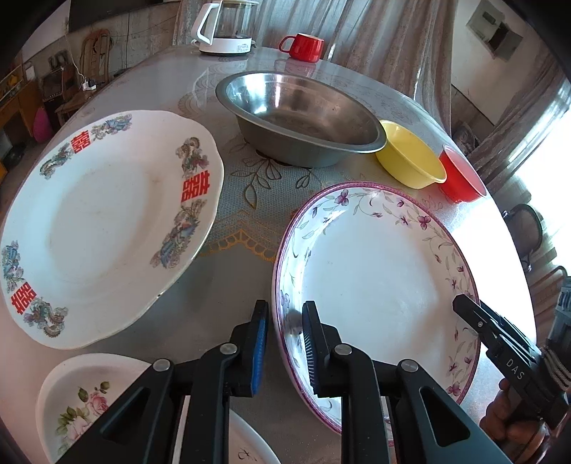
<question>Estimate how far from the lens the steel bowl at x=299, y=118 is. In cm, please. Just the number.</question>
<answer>22.5</answer>
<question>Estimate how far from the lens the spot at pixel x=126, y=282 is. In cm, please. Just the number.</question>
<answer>9.5</answer>
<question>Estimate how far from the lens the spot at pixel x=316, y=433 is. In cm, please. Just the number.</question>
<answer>9.9</answer>
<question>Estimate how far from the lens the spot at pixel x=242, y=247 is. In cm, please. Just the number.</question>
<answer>14.7</answer>
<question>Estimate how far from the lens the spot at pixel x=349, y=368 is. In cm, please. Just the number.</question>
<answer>6.5</answer>
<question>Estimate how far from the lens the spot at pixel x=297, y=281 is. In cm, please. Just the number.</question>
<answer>13.4</answer>
